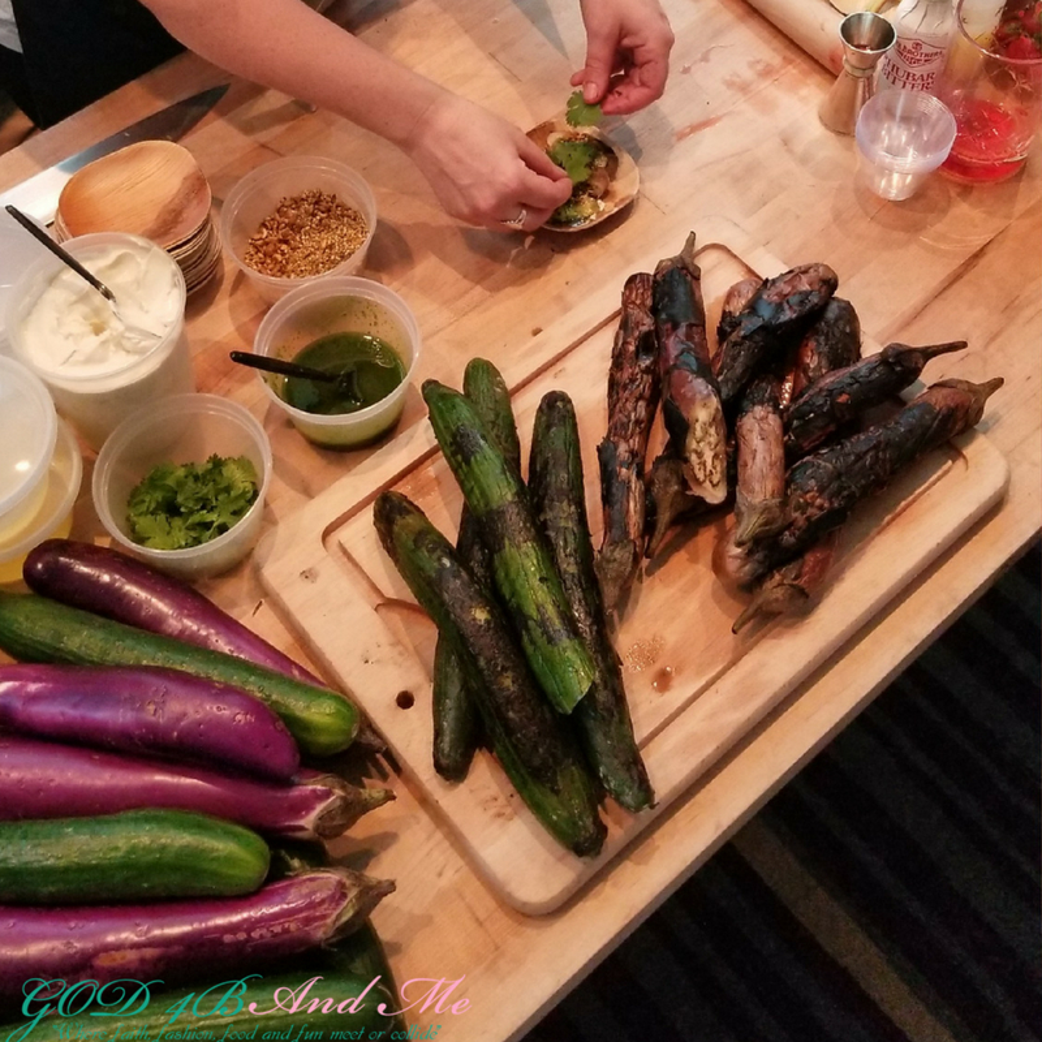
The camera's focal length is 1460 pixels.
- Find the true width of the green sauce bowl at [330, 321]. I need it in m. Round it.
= 0.11
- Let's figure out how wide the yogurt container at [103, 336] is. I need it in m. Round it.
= 0.11
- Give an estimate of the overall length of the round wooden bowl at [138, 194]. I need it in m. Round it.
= 0.11
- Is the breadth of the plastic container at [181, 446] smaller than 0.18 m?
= Yep
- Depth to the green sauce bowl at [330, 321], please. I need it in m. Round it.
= 1.04
